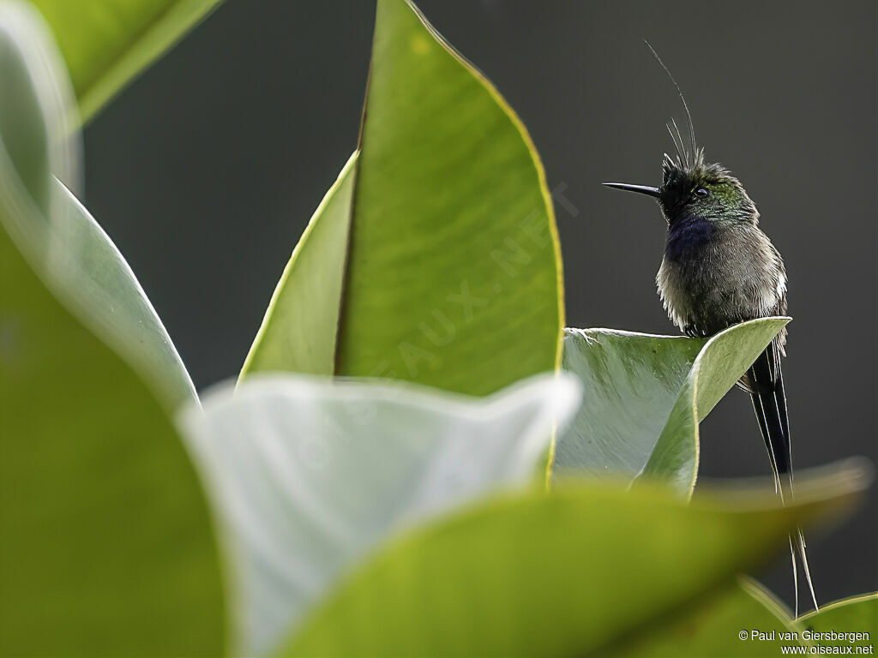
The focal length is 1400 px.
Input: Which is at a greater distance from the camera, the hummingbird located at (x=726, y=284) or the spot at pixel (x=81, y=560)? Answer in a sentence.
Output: Ranking the hummingbird located at (x=726, y=284) and the spot at pixel (x=81, y=560) by depth, the farther comes out as the hummingbird located at (x=726, y=284).
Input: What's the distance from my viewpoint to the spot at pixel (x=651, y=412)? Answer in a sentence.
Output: Looking through the camera, the spot at pixel (x=651, y=412) is about 14.3cm away.
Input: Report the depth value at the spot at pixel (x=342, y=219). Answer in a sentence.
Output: The camera's distance to the spot at pixel (x=342, y=219) comes out to 13.5cm.
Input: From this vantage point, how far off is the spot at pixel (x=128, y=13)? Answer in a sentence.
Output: Looking through the camera, the spot at pixel (x=128, y=13) is about 13.8cm away.
